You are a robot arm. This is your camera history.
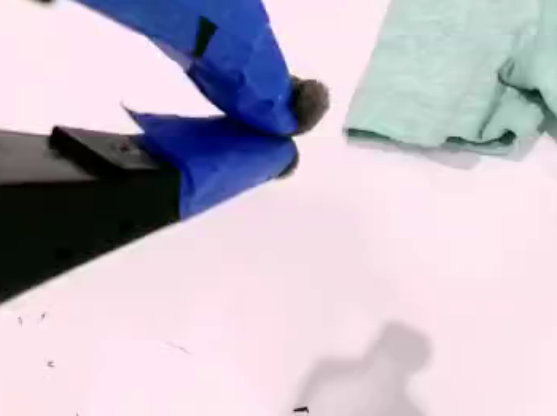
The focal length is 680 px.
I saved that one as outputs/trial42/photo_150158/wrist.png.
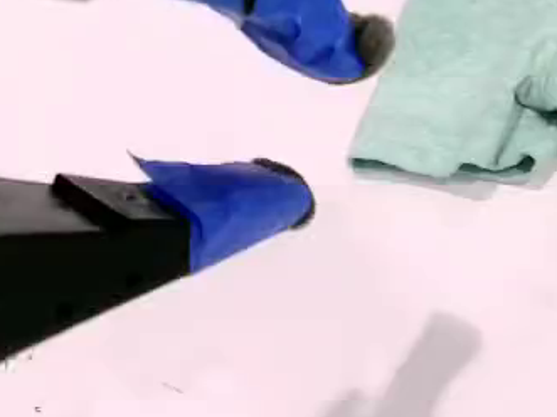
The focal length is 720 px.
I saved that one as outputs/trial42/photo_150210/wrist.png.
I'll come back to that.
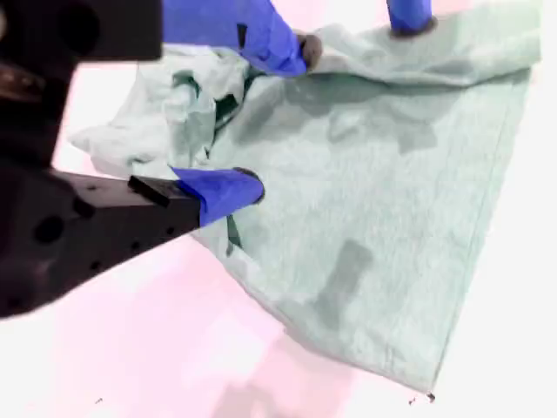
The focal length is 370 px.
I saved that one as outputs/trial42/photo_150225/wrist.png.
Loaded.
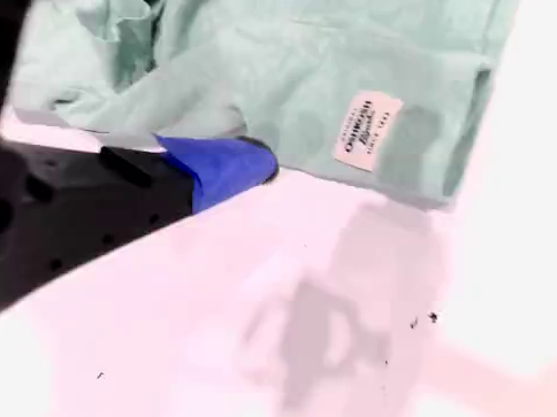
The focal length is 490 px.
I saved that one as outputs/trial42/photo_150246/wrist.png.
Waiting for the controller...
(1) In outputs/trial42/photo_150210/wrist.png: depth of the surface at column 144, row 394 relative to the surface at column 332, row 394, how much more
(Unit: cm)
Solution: 4.8
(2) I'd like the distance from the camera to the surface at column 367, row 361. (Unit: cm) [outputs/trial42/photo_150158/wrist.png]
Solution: 18.8
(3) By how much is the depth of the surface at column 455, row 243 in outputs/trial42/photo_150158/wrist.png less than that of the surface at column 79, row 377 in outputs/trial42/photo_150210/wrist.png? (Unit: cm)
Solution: 8.2
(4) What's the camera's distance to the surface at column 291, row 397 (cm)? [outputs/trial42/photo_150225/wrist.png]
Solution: 15.6
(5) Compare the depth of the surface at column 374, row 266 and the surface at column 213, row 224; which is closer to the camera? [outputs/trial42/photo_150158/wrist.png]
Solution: surface at column 374, row 266
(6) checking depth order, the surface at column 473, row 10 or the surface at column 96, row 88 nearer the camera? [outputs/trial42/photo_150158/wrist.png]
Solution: surface at column 473, row 10
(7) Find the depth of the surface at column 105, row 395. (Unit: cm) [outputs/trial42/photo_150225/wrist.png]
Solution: 20.6
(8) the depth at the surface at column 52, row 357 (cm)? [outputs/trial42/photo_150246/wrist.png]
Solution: 29.6
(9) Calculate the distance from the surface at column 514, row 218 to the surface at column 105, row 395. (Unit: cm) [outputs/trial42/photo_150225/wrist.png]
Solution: 22.1
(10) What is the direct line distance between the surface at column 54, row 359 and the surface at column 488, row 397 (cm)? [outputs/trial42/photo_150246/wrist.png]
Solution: 23.7
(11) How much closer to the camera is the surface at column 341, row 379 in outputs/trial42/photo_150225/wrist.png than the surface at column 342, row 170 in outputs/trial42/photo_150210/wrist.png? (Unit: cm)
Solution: 6.5
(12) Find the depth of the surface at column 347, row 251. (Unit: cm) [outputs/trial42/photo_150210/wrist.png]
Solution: 20.2
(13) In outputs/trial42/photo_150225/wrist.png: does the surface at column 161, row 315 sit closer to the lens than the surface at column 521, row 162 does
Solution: no
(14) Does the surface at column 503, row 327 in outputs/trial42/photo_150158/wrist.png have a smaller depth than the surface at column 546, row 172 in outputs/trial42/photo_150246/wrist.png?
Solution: no
